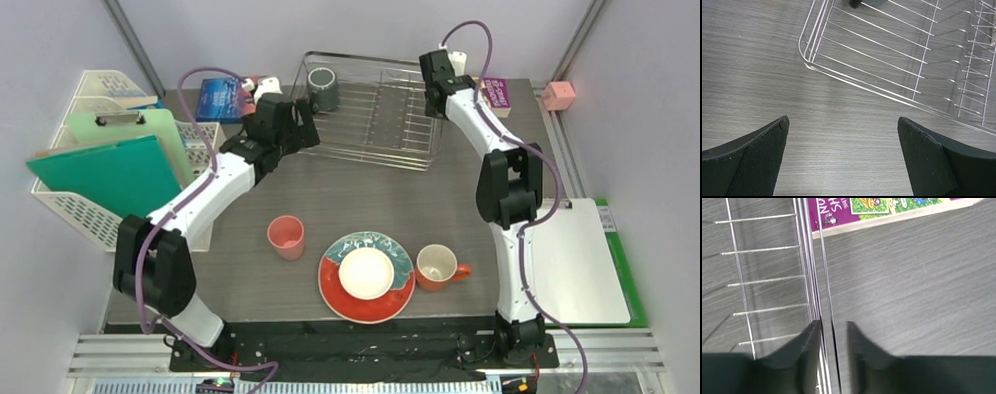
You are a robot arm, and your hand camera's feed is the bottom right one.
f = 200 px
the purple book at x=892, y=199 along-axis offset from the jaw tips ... 12.5 cm
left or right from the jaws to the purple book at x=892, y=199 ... right
